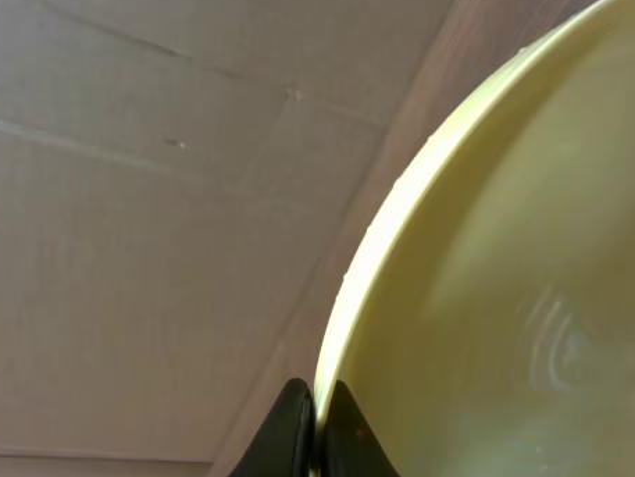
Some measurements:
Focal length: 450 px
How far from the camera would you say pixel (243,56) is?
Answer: 48.3 cm
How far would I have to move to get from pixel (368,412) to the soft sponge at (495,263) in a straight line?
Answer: I can't answer that: there isn't a soft sponge in the photo.
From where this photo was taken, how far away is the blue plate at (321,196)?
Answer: I can't see the blue plate here.
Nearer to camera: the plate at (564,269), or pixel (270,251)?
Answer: the plate at (564,269)
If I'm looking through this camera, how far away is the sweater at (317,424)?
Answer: I can't spot any sweater.
